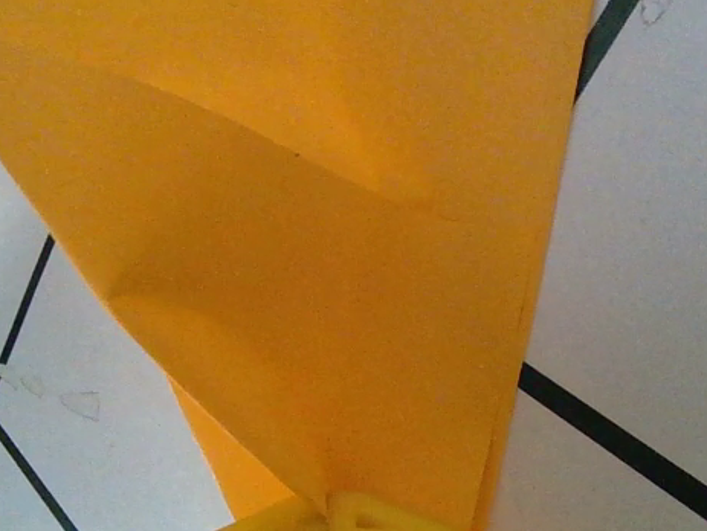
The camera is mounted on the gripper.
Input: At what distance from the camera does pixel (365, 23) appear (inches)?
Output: 4.3 inches
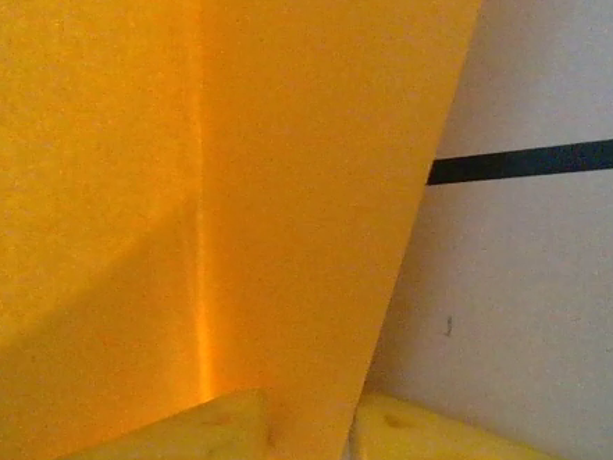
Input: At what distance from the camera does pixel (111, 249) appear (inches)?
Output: 3.9 inches
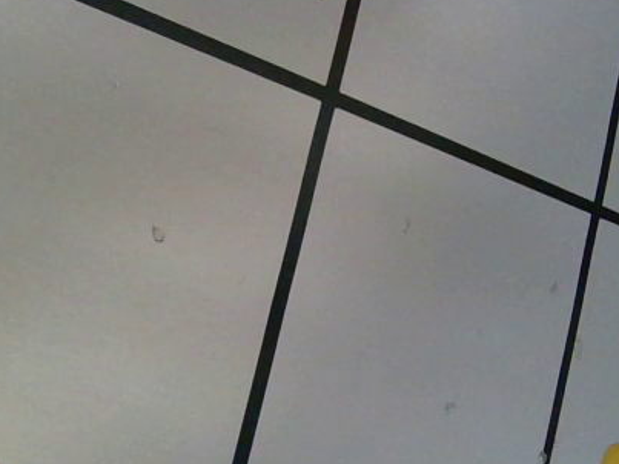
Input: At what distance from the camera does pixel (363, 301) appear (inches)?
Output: 6.1 inches
